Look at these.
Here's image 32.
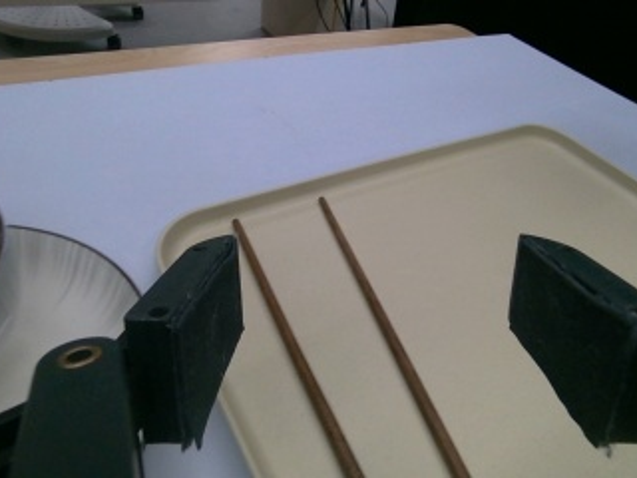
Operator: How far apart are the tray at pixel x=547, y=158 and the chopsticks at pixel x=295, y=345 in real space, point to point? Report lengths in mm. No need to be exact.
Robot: 301 millimeters
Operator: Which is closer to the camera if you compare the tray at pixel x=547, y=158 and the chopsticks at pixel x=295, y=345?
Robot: the chopsticks
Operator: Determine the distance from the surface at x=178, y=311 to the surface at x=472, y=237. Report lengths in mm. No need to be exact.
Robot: 255 millimeters
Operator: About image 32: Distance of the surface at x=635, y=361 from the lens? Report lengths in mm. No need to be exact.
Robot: 67 millimeters
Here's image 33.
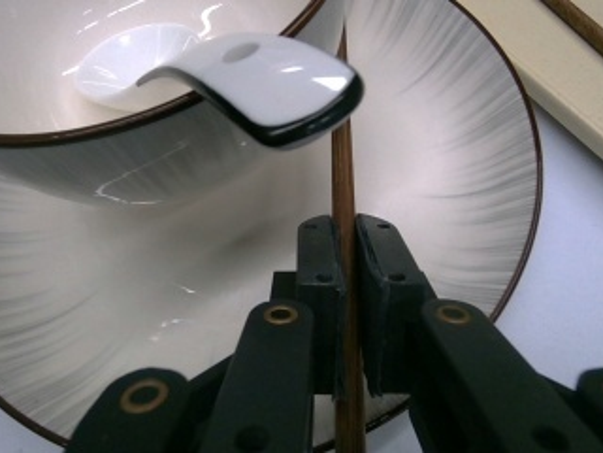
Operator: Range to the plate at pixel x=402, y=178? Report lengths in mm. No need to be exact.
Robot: 139 millimeters
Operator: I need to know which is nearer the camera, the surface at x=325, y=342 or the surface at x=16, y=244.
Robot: the surface at x=325, y=342
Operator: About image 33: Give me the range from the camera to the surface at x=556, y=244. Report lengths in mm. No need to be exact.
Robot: 132 millimeters
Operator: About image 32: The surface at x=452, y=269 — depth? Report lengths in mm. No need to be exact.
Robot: 268 millimeters
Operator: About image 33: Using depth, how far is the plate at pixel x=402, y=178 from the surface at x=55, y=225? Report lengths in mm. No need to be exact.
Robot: 120 millimeters
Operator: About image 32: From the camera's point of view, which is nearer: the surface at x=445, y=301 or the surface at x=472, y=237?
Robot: the surface at x=445, y=301
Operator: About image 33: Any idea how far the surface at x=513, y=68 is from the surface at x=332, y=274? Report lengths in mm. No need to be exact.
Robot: 95 millimeters
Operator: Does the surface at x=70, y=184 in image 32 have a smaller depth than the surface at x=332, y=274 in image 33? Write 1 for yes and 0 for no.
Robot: 0
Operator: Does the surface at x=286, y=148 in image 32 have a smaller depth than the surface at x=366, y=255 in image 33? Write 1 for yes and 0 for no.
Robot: 0
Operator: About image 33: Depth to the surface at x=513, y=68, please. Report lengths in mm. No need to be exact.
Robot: 125 millimeters
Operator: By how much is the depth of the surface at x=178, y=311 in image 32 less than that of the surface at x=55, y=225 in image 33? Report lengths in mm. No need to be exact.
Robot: 69 millimeters
